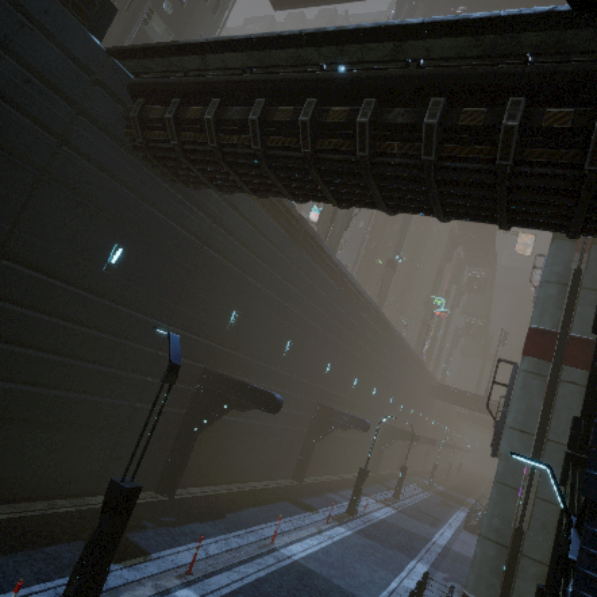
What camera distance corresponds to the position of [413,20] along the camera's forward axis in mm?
7475

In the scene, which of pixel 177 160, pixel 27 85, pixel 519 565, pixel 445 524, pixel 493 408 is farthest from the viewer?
pixel 493 408

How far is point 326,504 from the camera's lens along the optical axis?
78.1 feet

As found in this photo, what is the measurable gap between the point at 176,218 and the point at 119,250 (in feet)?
7.63

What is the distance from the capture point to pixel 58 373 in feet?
40.0

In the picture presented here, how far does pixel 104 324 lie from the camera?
1309 cm

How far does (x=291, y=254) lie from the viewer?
21256 millimetres

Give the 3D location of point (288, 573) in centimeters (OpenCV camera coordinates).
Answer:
(-30, 859, 1363)

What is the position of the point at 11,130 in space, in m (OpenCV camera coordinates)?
(-6.48, -3.81, 9.90)

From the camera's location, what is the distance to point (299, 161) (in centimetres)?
977

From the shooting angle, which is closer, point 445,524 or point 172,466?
point 172,466

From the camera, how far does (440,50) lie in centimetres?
790

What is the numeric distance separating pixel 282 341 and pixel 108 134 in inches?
532

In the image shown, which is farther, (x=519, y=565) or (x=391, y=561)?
(x=391, y=561)

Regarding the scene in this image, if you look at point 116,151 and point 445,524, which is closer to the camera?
point 116,151

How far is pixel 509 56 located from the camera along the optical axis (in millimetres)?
7493

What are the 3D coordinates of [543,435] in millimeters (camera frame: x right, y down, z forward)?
(8004, 4469, 13950)

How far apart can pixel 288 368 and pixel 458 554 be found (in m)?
13.5

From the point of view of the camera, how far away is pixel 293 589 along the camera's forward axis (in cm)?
1269

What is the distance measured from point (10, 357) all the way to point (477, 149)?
11.7m

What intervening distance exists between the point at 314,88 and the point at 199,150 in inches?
144

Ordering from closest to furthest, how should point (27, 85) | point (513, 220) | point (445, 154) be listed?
1. point (445, 154)
2. point (513, 220)
3. point (27, 85)

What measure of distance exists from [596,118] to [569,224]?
7.86ft
